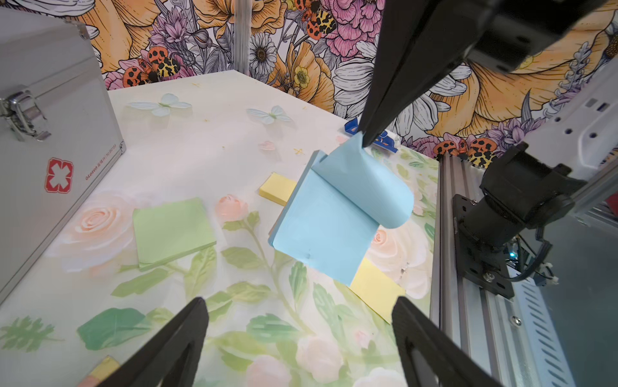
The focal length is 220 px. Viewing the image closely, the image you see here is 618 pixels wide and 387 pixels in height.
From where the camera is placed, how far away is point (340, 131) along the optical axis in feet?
1.896

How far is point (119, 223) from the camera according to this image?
25.9cm

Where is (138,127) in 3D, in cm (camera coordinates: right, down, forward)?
(-30.6, -10.5, 40.5)

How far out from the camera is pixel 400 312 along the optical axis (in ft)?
0.295

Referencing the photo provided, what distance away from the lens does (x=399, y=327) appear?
0.091 m

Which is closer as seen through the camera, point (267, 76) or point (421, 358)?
point (421, 358)

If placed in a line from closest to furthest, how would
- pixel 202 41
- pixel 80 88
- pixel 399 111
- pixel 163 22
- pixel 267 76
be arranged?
1. pixel 399 111
2. pixel 80 88
3. pixel 163 22
4. pixel 202 41
5. pixel 267 76

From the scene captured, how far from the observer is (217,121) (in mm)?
483

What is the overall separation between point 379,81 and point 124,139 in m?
0.427

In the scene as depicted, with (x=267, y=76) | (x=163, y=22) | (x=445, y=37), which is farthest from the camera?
(x=267, y=76)

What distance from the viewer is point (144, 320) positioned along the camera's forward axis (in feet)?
0.642

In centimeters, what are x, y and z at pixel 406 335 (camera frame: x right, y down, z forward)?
(4.1, 5.4, 8.5)

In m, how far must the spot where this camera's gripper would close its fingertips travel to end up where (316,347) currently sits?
0.150

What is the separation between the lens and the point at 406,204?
17.0cm

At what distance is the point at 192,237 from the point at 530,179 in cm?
43.2

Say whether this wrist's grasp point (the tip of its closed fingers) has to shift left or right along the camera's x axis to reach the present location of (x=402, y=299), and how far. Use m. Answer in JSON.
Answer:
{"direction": "right", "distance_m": 0.042}

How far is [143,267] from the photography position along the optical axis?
0.224 meters

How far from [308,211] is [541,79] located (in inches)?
25.22

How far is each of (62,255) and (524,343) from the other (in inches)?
20.62

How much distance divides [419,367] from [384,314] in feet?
0.615

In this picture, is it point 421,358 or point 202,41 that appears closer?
point 421,358

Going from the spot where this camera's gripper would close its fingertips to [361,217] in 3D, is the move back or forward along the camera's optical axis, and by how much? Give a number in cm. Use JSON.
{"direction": "forward", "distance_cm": 8.8}

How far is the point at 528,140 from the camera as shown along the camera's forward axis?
28.6 cm

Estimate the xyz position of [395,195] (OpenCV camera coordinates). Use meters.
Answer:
(0.072, 0.006, 0.167)

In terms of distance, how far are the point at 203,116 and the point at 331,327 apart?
46.1 cm

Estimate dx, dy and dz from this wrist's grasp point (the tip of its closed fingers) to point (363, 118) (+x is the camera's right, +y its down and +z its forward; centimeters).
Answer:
(4.2, -9.5, 5.5)

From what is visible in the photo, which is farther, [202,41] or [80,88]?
[202,41]
